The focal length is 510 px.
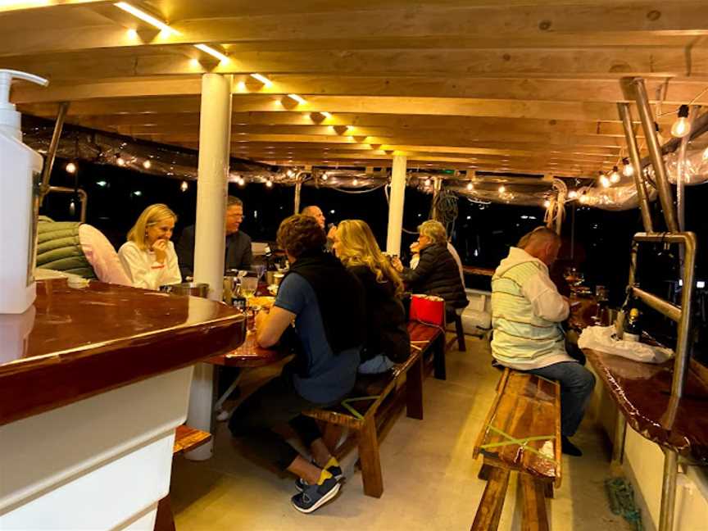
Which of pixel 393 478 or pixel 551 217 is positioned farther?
pixel 551 217

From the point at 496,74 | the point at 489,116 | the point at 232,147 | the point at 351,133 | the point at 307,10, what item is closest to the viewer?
the point at 307,10

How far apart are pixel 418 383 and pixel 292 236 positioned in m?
1.86

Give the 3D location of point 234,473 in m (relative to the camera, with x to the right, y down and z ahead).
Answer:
(-0.68, 1.18, 2.90)

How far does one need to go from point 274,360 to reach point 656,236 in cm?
183

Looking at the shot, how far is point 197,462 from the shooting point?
117 inches

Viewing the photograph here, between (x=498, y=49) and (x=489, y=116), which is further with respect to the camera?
(x=489, y=116)

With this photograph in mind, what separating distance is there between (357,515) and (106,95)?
12.0 ft

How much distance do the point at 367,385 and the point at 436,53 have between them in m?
1.89

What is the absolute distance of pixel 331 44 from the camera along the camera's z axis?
2.63 meters

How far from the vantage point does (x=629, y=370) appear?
89.8 inches

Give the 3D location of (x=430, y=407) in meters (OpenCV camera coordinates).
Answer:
(0.63, 1.17, 4.18)

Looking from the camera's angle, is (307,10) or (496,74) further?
(496,74)

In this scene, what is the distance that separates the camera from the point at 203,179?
9.66 feet

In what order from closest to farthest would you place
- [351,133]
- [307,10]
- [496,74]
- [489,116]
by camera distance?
[307,10]
[496,74]
[489,116]
[351,133]

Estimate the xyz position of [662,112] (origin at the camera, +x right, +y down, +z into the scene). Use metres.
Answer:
(2.15, -1.07, 3.54)

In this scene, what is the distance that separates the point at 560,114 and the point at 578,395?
77.4 inches

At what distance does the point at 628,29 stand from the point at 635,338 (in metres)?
1.55

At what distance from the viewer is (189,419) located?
119 inches

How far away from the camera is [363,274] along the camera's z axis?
9.86ft

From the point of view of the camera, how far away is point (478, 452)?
2.18 m

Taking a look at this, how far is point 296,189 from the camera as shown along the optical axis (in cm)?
896

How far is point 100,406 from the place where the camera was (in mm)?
553
